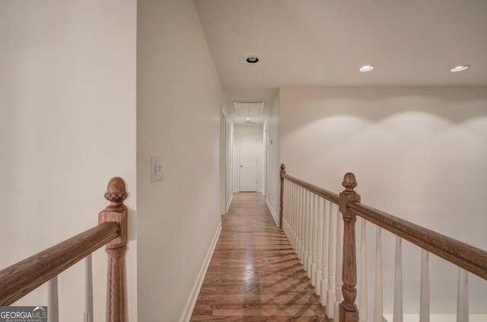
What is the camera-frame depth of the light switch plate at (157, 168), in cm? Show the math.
Edges: (156, 155), (156, 181)
Physical size parallel to the image plane: about 12.2 cm
Apparent size = 181 - 155 = 26 px
Focal length: about 190 px
Depth = focal length * physical size / apparent size = 190 * 12.2 / 26 = 89.2 cm
